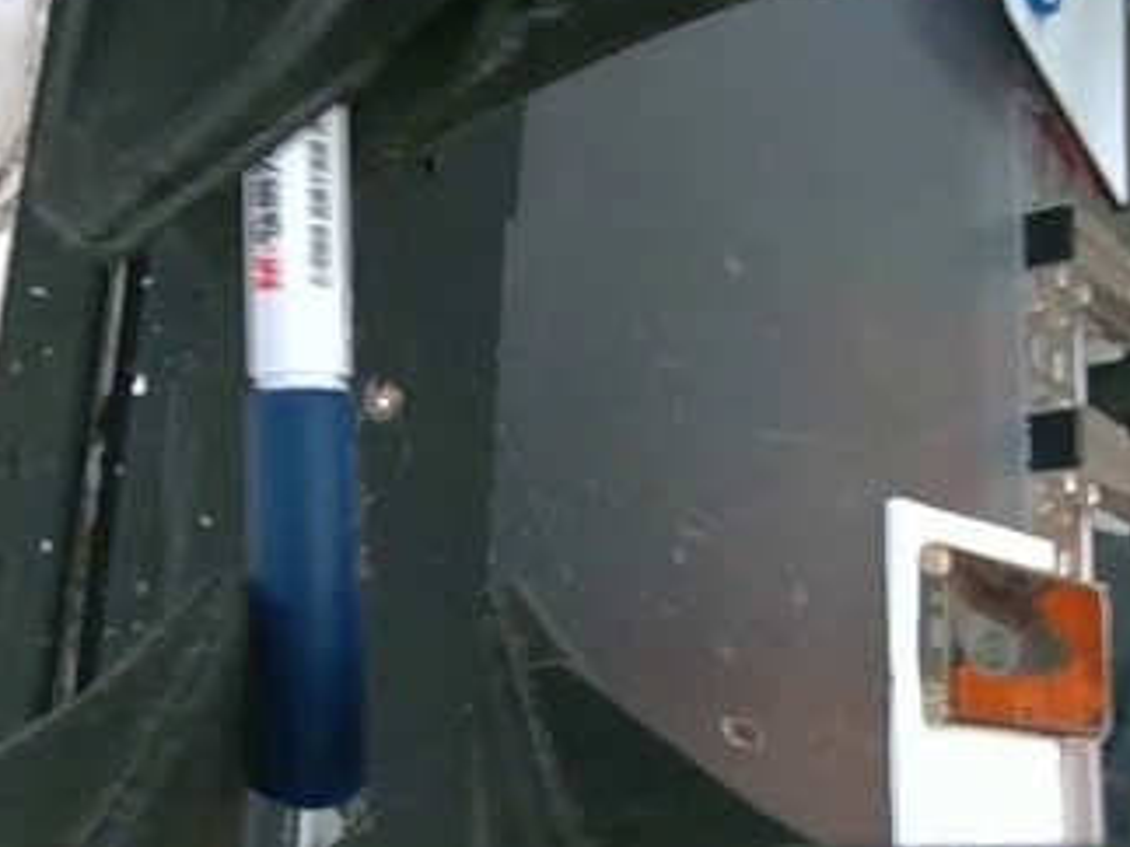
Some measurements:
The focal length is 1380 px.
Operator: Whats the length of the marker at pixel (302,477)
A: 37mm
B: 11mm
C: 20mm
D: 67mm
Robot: D
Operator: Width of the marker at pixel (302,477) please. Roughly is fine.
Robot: 11mm
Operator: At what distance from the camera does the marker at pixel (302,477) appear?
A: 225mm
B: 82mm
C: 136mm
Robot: C
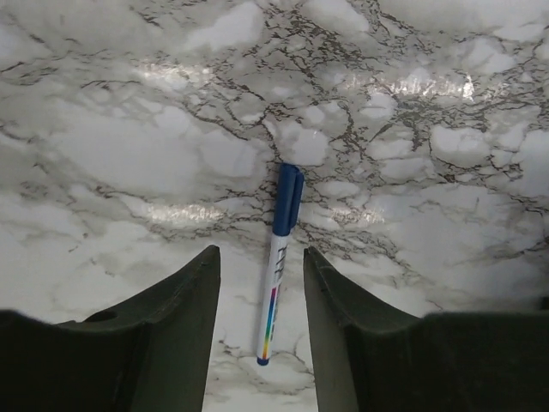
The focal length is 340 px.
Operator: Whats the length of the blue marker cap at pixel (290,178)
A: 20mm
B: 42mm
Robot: B
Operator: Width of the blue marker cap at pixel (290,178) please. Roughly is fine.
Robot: 14mm
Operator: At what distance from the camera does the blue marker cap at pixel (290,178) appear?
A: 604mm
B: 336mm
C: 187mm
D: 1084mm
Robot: C
